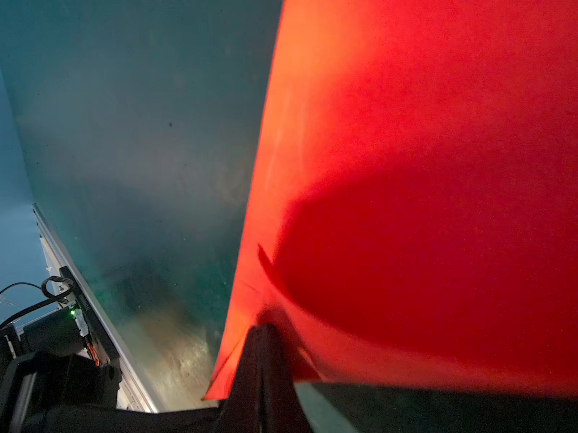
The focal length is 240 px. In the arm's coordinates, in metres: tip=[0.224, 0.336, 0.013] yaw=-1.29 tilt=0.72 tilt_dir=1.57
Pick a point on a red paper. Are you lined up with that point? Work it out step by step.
Red paper: at (484, 211)
Going straight down, the gripper lands at: (262, 330)
Error right in the image ~ 0.055 m
Error up in the image ~ 0.060 m
Image right, in the arm's axes = (cos(yaw), sin(yaw)) = (cos(-1.29), sin(-1.29)) = (0.277, -0.961)
Image up, in the arm's axes = (-sin(yaw), cos(yaw)) = (0.961, 0.277)
Move = error right * image right + error up * image up = 0.055 * (0.277, -0.961) + 0.060 * (0.961, 0.277) = (0.073, -0.036) m
Goal = tip + move = (0.224, 0.336) + (0.073, -0.036) = (0.297, 0.300) m
Length of the move = sqrt(0.073**2 + (-0.036)**2) = 0.081 m
Lined up (within 0.02 m)? 0.081 >= 0.02, so no
